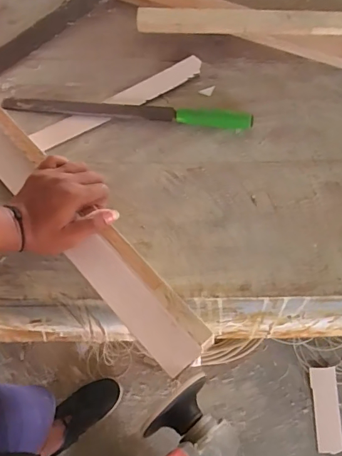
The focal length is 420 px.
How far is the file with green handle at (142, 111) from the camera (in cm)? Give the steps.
Edge pixels: (4, 99), (253, 121)
True span ≈ 36.7 cm
Span in the image = √((253 - 4)² + (121 - 99)²) = 250 px
Distance = focal length · true span / span in the image = 420 · 36.7 / 250 = 61.7 cm
